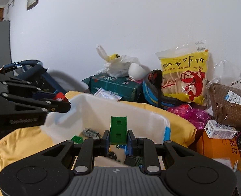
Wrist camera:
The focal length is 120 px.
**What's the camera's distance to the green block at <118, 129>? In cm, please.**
around 14.3 cm

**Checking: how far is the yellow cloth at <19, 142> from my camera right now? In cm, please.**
around 30.4 cm

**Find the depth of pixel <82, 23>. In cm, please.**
around 72.1 cm

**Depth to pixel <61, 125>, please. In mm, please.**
around 300 mm

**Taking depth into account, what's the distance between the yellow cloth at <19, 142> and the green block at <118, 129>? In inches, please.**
around 16.1 in

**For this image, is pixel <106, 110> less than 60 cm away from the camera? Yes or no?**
yes

